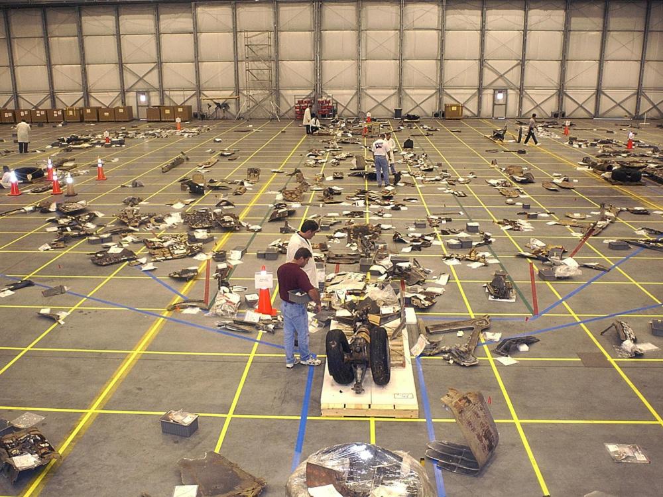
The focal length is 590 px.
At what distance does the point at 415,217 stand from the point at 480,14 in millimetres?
29608

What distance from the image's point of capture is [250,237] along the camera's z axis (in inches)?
639

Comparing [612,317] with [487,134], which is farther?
[487,134]

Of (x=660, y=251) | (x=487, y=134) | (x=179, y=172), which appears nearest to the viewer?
(x=660, y=251)

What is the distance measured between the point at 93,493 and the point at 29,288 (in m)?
7.46

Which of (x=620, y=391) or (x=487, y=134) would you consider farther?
(x=487, y=134)

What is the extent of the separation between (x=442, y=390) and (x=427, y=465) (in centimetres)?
173

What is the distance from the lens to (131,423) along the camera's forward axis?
7.93 meters

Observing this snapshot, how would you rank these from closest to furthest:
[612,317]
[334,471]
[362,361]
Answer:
[334,471]
[362,361]
[612,317]

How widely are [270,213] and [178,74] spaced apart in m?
29.5

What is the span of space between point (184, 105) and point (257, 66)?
20.6 feet

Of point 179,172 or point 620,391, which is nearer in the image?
point 620,391

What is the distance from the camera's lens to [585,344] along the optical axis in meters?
9.94

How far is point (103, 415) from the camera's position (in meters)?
8.12

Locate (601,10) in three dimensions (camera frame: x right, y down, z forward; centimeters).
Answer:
(1895, -1667, 4125)

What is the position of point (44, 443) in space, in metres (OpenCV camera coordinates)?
(-3.53, 2.40, 7.23)

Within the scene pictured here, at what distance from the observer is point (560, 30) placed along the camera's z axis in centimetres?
4166

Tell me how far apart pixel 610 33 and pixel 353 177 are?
28446 mm

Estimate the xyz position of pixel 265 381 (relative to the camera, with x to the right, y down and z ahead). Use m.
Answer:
(-1.00, 2.02, 8.93)

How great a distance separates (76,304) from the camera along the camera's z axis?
1182cm

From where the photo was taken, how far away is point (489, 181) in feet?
75.1

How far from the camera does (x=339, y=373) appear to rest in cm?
816

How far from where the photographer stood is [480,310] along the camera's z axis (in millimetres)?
11320
